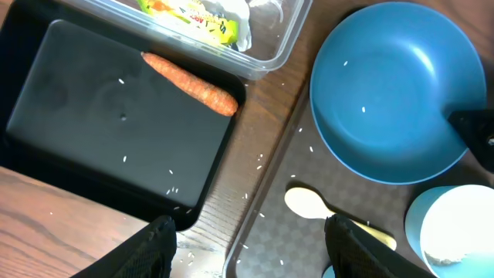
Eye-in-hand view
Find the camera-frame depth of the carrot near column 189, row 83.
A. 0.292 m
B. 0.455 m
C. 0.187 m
A
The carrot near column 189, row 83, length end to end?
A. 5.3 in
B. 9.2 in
A
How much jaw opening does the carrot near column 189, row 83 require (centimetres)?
2.2 cm
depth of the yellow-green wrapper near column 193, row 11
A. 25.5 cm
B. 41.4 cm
A
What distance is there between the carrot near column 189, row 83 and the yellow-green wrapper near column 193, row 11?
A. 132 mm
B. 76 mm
B
